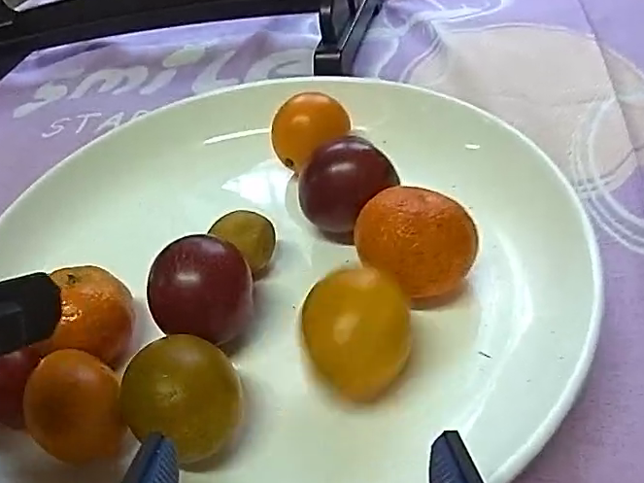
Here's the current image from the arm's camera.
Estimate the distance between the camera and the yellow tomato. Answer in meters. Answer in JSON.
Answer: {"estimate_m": 0.182}
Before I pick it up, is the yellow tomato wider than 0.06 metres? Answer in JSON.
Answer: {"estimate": false}
